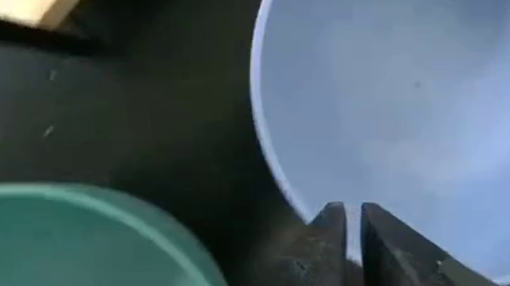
Query: How much should the end effector move right or left, up or down, and forward or back to get to the green bowl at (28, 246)?
[A] right: 14.8 cm, down: 5.4 cm and forward: 6.7 cm [B] left: 14.8 cm, up: 5.4 cm and forward: 6.7 cm [C] right: 14.8 cm, up: 5.4 cm and forward: 6.7 cm [D] left: 14.8 cm, down: 5.4 cm and forward: 6.7 cm
Result: [D]
